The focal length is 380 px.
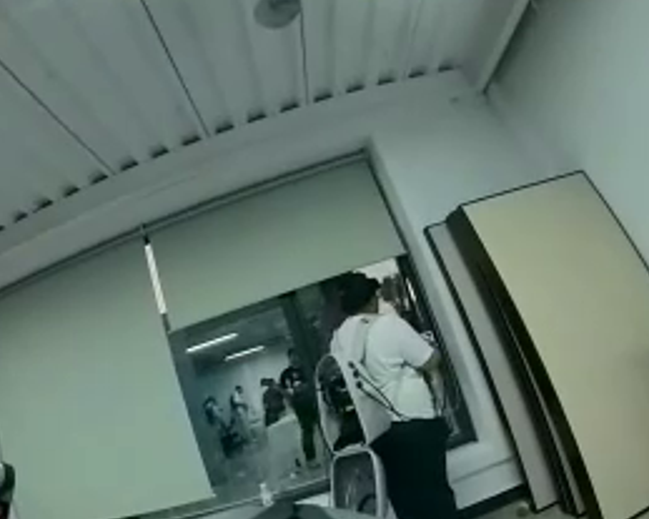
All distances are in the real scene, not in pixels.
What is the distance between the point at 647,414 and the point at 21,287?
4399mm

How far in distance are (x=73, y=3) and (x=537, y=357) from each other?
2.75 metres

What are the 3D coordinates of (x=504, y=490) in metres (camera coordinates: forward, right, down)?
(1.988, 1.168, 1.409)

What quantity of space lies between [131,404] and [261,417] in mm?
964

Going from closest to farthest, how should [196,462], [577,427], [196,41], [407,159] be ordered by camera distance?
[577,427]
[196,41]
[196,462]
[407,159]

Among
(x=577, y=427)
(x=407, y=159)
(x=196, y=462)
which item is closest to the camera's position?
(x=577, y=427)

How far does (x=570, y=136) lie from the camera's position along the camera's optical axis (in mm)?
2259

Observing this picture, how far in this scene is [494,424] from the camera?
212.3cm

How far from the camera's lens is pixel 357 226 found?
2.79 meters

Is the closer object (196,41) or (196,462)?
(196,41)

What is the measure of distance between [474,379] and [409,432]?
2.977ft

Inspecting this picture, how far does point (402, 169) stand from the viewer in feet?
8.80

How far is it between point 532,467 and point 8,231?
13.263 feet

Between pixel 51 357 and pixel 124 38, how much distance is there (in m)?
2.33

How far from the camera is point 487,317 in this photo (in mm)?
2189

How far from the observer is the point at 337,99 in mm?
2758

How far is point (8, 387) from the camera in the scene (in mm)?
2397

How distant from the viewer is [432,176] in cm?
266.1

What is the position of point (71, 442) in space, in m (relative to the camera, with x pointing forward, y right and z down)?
(2.278, -1.916, 1.327)

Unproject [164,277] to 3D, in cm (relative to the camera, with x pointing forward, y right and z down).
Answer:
(267.1, -118.9, 10.9)

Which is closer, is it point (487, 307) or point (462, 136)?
point (487, 307)

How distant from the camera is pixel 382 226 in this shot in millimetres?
2785
